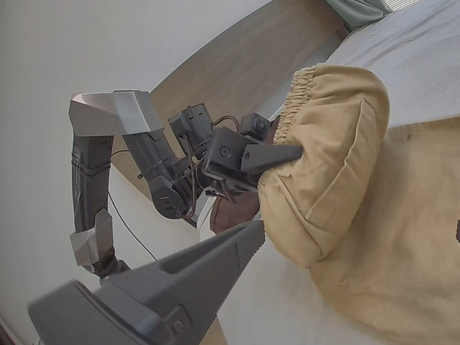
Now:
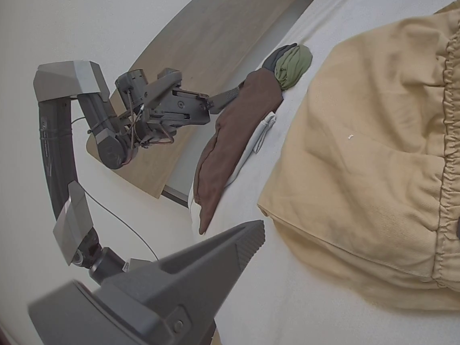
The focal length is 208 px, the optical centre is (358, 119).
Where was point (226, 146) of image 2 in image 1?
hidden
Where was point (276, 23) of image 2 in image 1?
[303, 62]
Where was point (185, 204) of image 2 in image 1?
[193, 223]
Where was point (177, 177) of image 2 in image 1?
hidden
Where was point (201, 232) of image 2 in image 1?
hidden
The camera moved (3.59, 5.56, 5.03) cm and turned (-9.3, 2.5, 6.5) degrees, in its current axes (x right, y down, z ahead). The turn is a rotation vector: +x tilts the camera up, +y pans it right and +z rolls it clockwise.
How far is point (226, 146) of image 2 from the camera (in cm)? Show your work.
Same point in image 1: hidden, so can't triangulate
Depth: about 42.2 cm
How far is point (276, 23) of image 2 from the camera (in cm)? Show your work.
Same point in image 1: (303, 62)
Lens distortion: too large to triangulate
Depth: about 103.1 cm
